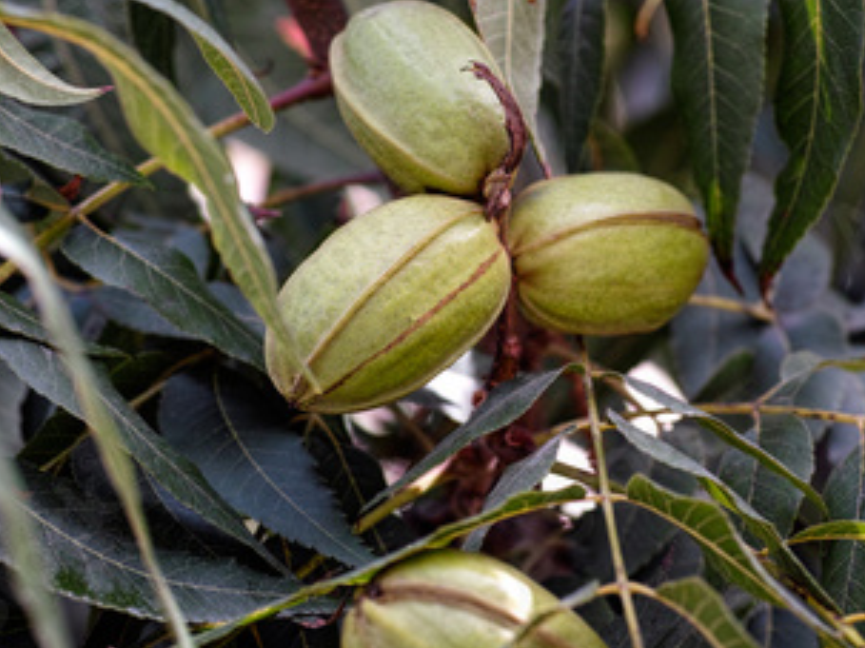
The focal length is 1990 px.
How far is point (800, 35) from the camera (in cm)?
40.4
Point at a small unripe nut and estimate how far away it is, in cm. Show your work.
Position in the image: (463, 618)
Endpoints: (352, 609), (592, 629)
Apparent size = √((592 - 352)² + (629 - 609)²) = 241 px
True size ≈ 3.9 cm
Distance from the camera = focal length × true size / apparent size = 1990 × 3.9 / 241 = 32.2 cm
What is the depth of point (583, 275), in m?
0.378
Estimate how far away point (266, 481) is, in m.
0.368
